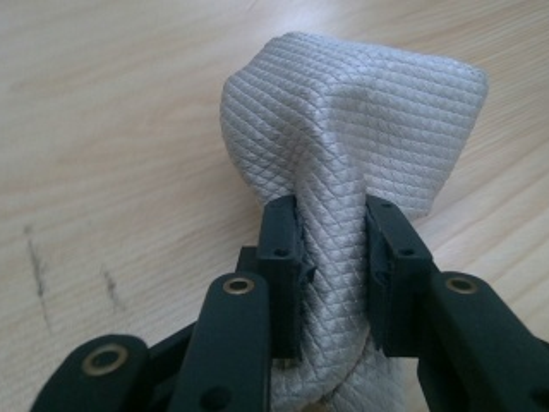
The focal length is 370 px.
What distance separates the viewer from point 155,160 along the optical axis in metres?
0.153

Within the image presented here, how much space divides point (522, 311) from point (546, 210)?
0.045m

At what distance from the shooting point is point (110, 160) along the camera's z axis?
0.153 m

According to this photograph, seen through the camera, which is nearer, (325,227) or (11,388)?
(325,227)

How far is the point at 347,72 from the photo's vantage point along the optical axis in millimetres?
93

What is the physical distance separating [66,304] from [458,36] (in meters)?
0.218

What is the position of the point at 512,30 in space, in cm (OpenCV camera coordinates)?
(12.9, -9.6, 19.5)

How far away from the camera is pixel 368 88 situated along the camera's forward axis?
0.094 m

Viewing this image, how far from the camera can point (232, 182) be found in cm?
14.7

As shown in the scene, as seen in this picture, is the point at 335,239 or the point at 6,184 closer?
the point at 335,239

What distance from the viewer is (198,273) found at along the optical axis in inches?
5.03

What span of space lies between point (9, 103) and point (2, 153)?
3.0 cm

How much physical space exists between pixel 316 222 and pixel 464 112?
0.177ft

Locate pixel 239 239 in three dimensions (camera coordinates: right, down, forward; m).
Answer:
(-0.012, 0.012, 0.134)

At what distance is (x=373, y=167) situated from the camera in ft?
0.330

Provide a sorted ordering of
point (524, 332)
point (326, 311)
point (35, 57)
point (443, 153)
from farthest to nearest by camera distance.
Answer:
point (35, 57) > point (443, 153) > point (326, 311) > point (524, 332)

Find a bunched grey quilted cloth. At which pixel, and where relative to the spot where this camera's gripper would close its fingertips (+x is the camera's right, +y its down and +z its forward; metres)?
(338, 162), offset (0.001, -0.017, -0.021)

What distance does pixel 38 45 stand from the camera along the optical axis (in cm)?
19.2
